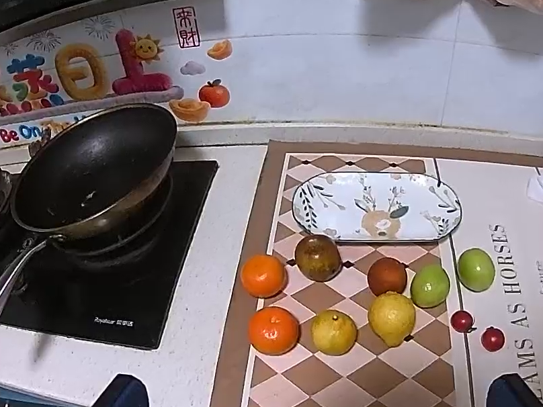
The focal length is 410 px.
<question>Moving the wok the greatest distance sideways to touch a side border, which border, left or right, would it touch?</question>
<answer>right</answer>
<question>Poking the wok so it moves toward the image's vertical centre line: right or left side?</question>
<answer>left</answer>
